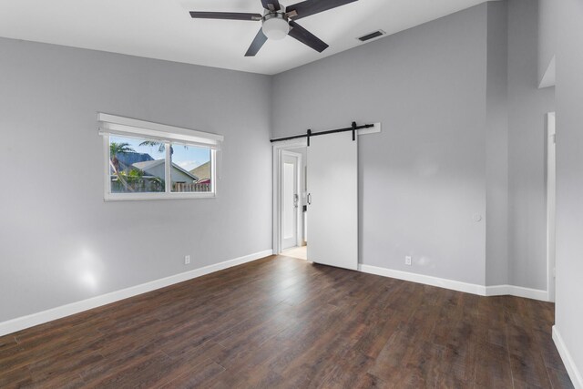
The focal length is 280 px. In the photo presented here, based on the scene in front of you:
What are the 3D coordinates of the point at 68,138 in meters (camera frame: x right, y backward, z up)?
(-2.34, -2.93, 0.58)

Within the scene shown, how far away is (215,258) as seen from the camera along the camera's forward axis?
4.40 metres

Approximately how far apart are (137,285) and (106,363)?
1.44m

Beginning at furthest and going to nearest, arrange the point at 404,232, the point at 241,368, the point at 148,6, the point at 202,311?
the point at 404,232 → the point at 202,311 → the point at 148,6 → the point at 241,368

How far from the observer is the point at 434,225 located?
3.68m

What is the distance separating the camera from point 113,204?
10.7 feet

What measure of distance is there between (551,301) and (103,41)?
5.67 metres

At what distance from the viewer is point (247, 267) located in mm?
4629

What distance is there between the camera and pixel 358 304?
3152 mm

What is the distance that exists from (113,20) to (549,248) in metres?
5.15

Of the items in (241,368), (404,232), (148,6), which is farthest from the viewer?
(404,232)

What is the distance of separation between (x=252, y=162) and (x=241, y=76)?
1.48 metres

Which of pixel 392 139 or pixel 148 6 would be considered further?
pixel 392 139

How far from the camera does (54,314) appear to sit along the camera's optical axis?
2.83 m

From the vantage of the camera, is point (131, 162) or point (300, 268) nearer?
point (131, 162)

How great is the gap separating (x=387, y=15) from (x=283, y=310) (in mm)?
3645

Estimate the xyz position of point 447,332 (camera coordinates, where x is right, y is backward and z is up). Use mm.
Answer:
(1423, -2543, -1262)

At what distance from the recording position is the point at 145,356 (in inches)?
87.4

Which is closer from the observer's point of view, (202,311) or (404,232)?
(202,311)

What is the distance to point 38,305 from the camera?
108 inches

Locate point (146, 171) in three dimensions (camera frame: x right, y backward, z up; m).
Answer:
(-1.90, -3.66, 0.30)

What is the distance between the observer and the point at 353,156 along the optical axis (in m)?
4.33

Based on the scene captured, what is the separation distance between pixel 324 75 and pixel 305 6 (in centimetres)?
233
